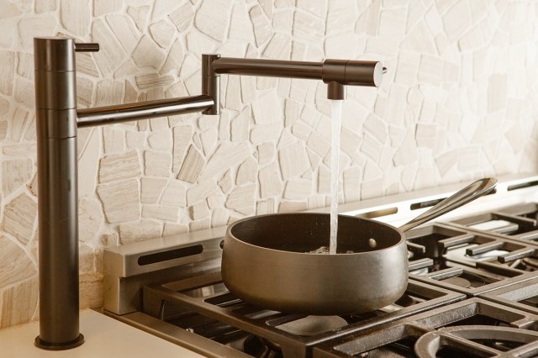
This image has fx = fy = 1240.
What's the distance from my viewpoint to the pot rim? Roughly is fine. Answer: 1.5 meters
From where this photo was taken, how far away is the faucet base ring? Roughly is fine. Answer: 1.5 meters
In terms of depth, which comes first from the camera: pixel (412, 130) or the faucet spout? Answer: the faucet spout
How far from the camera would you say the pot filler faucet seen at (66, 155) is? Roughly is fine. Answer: 1.5 meters
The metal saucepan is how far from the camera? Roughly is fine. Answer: 1.5 meters
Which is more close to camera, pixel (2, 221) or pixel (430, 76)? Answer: pixel (2, 221)
